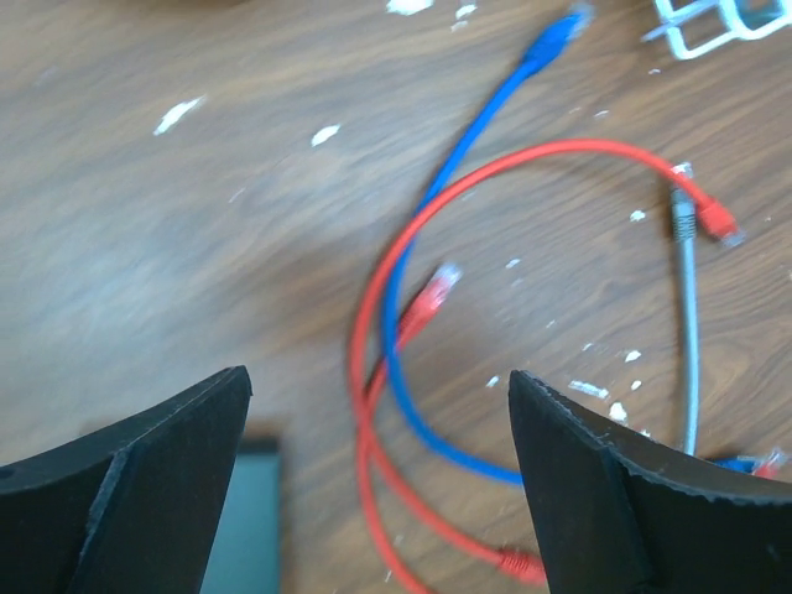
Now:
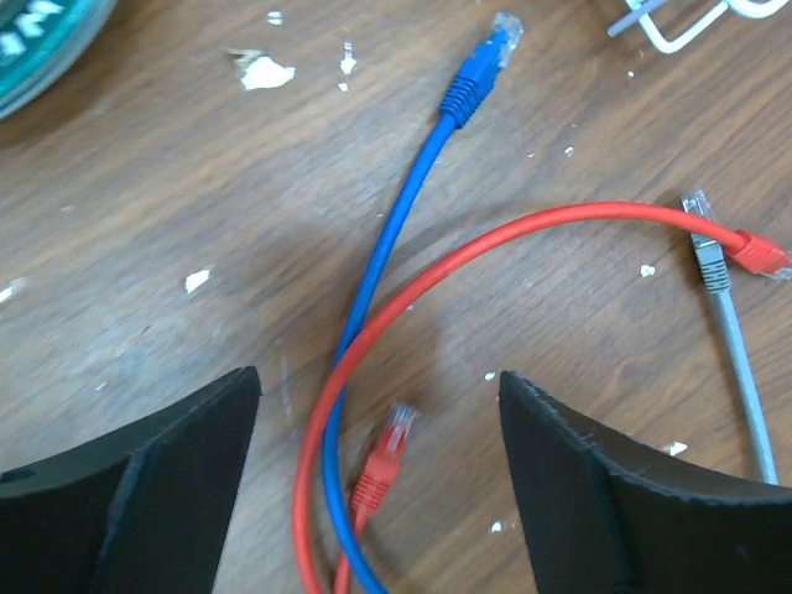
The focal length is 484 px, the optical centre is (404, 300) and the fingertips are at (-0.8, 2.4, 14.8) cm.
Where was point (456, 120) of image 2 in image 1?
[535, 66]
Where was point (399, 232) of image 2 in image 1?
[477, 136]
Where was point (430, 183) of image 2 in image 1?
[505, 108]
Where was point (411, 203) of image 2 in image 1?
[489, 119]
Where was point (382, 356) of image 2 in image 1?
[442, 227]
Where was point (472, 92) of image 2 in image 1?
[550, 49]
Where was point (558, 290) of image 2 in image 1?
[573, 212]
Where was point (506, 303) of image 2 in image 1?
[536, 211]
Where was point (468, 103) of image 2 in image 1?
[546, 56]
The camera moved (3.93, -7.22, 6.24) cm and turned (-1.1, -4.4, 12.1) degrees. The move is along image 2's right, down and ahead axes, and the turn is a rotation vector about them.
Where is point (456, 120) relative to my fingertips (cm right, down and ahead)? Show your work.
In image 1: (535, 66)
Lens distortion: small
With the camera's turn undone = (535, 66) rotated by (1.1, 4.4, -12.1) degrees = (522, 23)
Shift in y = 23 - 120 = -97 px
Pixels from centre = 23 - 300 = -277 px
Depth = (focal length * move down - pixels from centre * move ahead) / shift = (484 * (-7.22) - (-277) * 6.24) / (-97) = (-3494.48 - (-1728.48)) / (-97) = -1766 / (-97) = 18.2 cm
Right of the camera = (x - centre x) * depth / focal length = (456 - 404) * 18.2 / 484 = 2.0 cm
Down from the camera = (y - centre y) * depth / focal length = (120 - 300) * 18.2 / 484 = -6.8 cm
From the fingertips = (right, down, depth) - fingertips = (2.0, -6.8, 18.2) - (-0.8, 2.4, 14.8) = (2.8, -9.2, 3.4) cm
If I closed now, would that point be between the fingertips? no
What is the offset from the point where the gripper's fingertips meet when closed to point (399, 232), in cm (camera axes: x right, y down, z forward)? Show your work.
In image 1: (477, 136)
Lens distortion: small
With the camera's turn undone = (477, 136) rotated by (1.1, 4.4, -12.1) degrees = (478, 108)
Shift in y = 108 - 232 = -124 px
Pixels from centre = 108 - 300 = -192 px
Depth = (focal length * move down - pixels from centre * move ahead) / shift = (484 * (-7.22) - (-192) * 6.24) / (-124) = (-3494.48 - (-1198.08)) / (-124) = -2296.4 / (-124) = 18.5 cm
Right of the camera = (x - centre x) * depth / focal length = (399 - 404) * 18.5 / 484 = -0.2 cm
Down from the camera = (y - centre y) * depth / focal length = (232 - 300) * 18.5 / 484 = -2.6 cm
From the fingertips = (right, down, depth) - fingertips = (-0.2, -2.6, 18.5) - (-0.8, 2.4, 14.8) = (0.6, -5.0, 3.7) cm
If I closed now, would that point be between the fingertips? no
